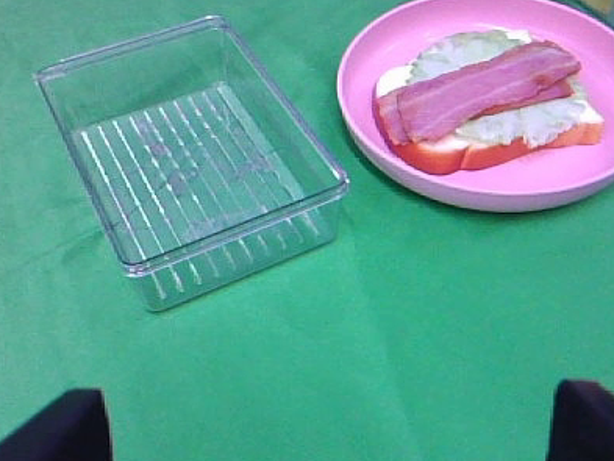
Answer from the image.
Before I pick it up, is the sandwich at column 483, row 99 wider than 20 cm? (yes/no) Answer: No.
